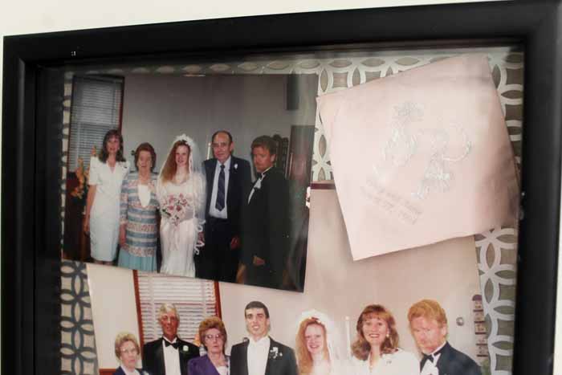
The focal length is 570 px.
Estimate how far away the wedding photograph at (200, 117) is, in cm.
44.4
